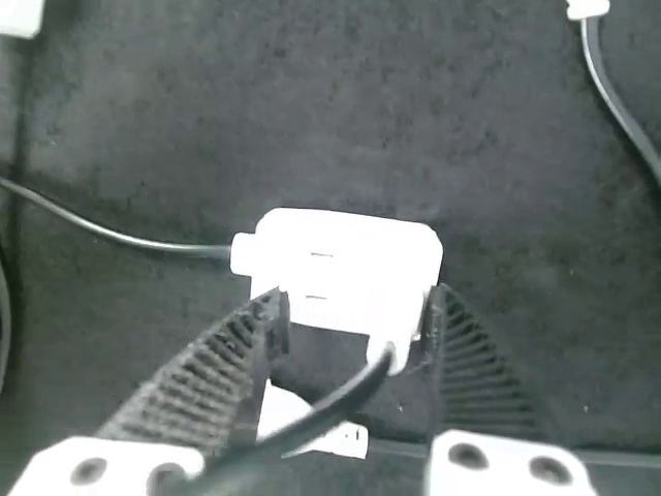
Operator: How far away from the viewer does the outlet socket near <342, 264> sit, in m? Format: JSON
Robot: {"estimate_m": 0.125}
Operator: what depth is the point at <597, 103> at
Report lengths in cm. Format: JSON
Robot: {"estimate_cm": 12.4}
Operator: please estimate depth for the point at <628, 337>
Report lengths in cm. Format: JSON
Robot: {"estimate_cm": 13.7}
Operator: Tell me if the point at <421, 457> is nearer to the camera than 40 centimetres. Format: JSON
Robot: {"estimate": true}
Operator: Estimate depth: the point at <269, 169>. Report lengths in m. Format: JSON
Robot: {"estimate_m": 0.136}
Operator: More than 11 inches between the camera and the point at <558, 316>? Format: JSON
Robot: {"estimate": false}
